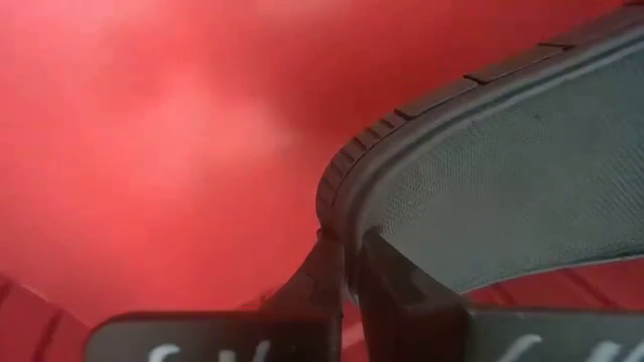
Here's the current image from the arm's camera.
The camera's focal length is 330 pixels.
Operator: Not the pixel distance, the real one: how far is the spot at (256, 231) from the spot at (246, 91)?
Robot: 8.4 cm
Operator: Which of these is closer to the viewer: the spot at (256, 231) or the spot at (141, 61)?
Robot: the spot at (141, 61)
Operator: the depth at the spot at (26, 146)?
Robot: 13.5 cm
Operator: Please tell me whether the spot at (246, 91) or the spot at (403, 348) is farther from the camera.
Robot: the spot at (246, 91)
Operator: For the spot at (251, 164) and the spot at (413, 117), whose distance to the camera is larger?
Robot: the spot at (251, 164)
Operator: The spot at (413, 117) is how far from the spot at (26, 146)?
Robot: 15.6 cm
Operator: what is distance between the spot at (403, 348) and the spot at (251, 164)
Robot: 13.0 cm
